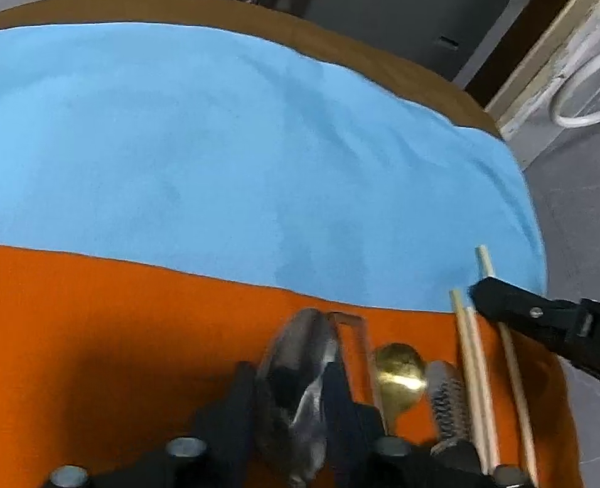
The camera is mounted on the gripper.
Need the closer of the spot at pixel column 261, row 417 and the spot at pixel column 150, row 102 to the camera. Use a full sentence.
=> Weighing the spot at pixel column 261, row 417 against the spot at pixel column 150, row 102 for camera distance, the nearer is the spot at pixel column 261, row 417.
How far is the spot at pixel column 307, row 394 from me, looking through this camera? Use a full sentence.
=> The spot at pixel column 307, row 394 has a depth from the camera of 4.2 inches.
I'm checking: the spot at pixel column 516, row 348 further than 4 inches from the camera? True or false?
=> true
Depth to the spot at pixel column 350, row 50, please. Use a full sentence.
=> From the lens, the spot at pixel column 350, row 50 is about 9.8 inches away.
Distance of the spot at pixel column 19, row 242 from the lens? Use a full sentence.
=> From where the picture was taken, the spot at pixel column 19, row 242 is about 4.2 inches away.
